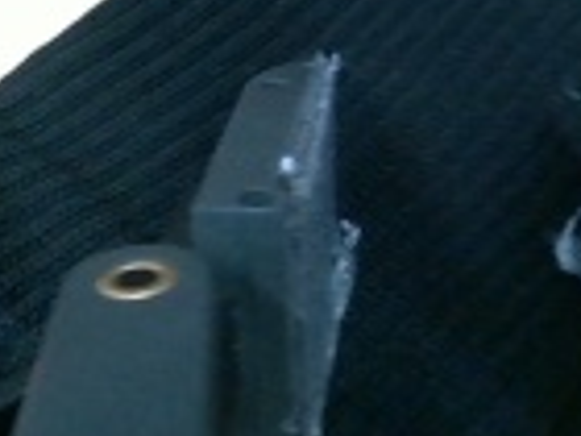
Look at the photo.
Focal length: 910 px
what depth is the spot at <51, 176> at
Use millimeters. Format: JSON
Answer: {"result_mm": 106}
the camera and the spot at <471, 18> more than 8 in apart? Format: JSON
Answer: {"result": false}
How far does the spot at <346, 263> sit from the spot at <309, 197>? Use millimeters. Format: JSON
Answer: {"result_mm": 19}
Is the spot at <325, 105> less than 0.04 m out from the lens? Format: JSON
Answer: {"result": false}
